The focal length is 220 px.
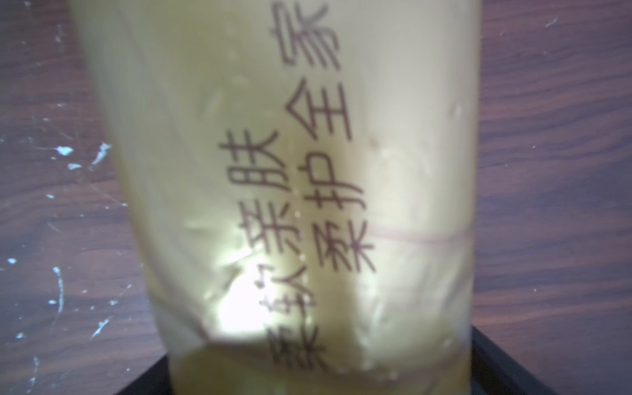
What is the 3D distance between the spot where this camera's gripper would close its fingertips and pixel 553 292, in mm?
138

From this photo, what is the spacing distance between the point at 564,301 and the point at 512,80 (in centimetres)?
12.7

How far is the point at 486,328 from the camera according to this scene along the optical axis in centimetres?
13.5

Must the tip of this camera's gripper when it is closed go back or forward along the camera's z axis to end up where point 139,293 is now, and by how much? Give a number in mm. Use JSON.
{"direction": "forward", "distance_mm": 35}

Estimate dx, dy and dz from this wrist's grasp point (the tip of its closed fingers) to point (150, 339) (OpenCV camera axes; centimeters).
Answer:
(-11.0, 2.8, 3.8)

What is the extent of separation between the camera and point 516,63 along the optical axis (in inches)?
4.52

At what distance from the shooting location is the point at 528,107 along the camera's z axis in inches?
4.65

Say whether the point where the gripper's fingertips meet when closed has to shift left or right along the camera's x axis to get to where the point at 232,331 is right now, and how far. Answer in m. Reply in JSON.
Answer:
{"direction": "left", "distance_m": 0.027}

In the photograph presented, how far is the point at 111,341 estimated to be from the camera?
0.13m

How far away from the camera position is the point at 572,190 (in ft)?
0.41

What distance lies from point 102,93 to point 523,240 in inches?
8.85

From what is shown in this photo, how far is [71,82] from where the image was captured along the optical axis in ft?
0.37

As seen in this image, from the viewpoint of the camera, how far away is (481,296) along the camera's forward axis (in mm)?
132

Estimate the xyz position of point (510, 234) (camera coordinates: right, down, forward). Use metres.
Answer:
(0.106, 0.019, 0.127)

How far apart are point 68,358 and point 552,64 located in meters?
0.32

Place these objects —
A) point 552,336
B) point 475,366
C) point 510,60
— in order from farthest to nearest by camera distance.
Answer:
point 552,336 → point 510,60 → point 475,366

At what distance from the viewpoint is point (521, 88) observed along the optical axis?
0.12m

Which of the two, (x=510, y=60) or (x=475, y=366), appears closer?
(x=475, y=366)

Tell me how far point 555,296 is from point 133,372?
0.856 ft

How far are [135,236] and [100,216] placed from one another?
0.075ft

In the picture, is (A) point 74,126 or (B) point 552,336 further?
(B) point 552,336

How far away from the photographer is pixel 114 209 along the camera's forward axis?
4.82 inches

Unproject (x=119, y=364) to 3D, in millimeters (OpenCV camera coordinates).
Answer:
(-127, 95, 135)

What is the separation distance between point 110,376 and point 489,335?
235mm

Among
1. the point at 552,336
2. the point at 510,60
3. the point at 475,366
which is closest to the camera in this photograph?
the point at 475,366

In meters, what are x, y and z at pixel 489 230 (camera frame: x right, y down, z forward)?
(0.094, 0.017, 0.127)
